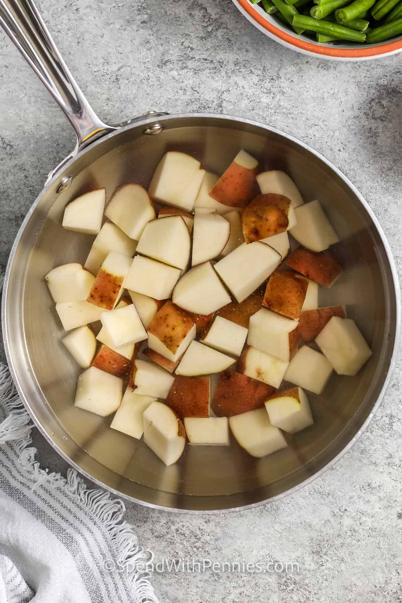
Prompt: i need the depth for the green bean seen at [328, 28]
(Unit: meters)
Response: 0.386 metres

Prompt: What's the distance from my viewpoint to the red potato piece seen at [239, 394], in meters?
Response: 0.438 metres

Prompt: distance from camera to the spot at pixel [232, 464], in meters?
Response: 0.436 metres

